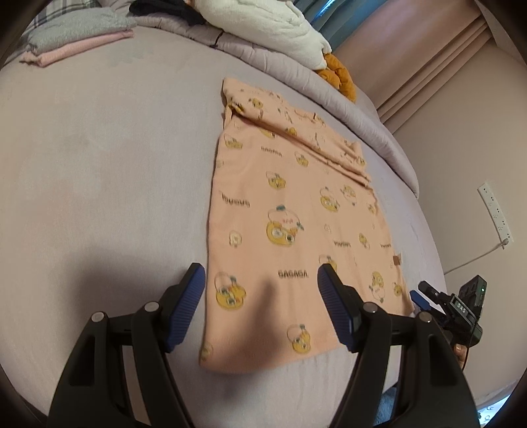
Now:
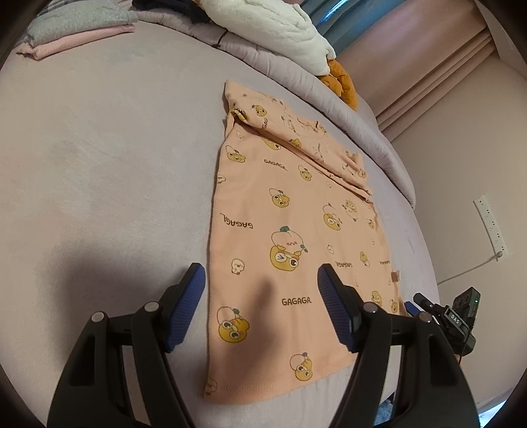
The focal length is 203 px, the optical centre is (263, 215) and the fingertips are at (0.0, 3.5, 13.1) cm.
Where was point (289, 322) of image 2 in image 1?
[285, 294]
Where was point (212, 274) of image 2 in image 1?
[210, 244]
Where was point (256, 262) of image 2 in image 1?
[252, 236]
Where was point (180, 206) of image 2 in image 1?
[181, 186]
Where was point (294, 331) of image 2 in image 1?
[291, 303]
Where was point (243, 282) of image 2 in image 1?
[240, 255]
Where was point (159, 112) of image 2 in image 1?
[161, 106]
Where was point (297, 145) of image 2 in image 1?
[293, 133]
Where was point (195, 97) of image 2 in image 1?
[194, 93]
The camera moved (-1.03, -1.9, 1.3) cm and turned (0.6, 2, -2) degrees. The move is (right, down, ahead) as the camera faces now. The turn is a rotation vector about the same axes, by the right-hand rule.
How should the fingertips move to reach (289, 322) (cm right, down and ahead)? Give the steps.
Same point in image 1: (285, 294)
Lens distortion: too large to triangulate
Estimated depth ≈ 15.0 cm
Right of the camera ≈ 2.1 cm
Down from the camera ≈ 8.8 cm
Offset = (right, down, depth) − fingertips = (2.1, 8.8, 15.0) − (0.0, 3.5, 13.1) = (2.1, 5.3, 1.9) cm
Between the fingers? no
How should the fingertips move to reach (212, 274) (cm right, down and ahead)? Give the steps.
Same point in image 1: (210, 244)
Lens distortion: small
With the camera's turn undone = (210, 244) rotated by (-0.6, -2, 2) degrees = (201, 244)
Shift in y = 244 − 274 = -30 px
Pixels from centre = 244 − 215 = 29 px
Depth = (focal length × move down − pixels from centre × move ahead) / shift = (203 × (-1.9) − 29 × 1.3) / (-30) = (-385.7 − 37.7) / (-30) = -423.4 / (-30) = 14.1 cm
Right of the camera ≈ -3.8 cm
Down from the camera ≈ 4.3 cm
Offset = (right, down, depth) − fingertips = (-3.8, 4.3, 14.1) − (0.0, 3.5, 13.1) = (-3.8, 0.8, 1.0) cm
Between the fingers? maybe
